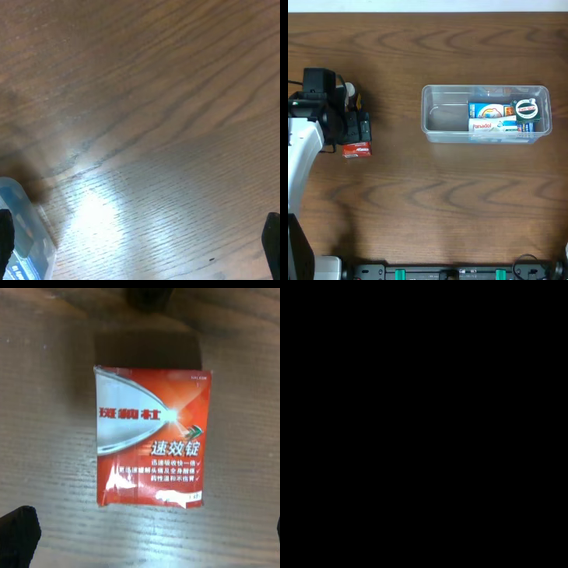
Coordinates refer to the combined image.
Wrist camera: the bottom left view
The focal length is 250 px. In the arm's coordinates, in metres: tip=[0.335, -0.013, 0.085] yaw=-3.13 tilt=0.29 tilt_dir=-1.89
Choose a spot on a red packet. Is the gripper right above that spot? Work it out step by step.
Red packet: pixel (152, 436)
Going straight down, the gripper lands at: (141, 466)
Offset right in the image ≈ 0.006 m
Offset up in the image ≈ 0.019 m
Image right, in the arm's axes = (cos(yaw), sin(yaw)) = (cos(-3.13), sin(-3.13)) = (-1.000, -0.012)
Image up, in the arm's axes = (-sin(yaw), cos(yaw)) = (0.012, -1.000)
Move = offset right × image right + offset up × image up = 0.006 × (-1.000, -0.012) + 0.019 × (0.012, -1.000) = (-0.006, -0.019) m
New position = tip + move = (0.335, -0.013) + (-0.006, -0.019) = (0.329, -0.032) m
Distance to move = √((-0.006)² + (-0.019)²) = 0.01992 m
Lined up (within 0.02 m)? 0.01992 < 0.02, so yes
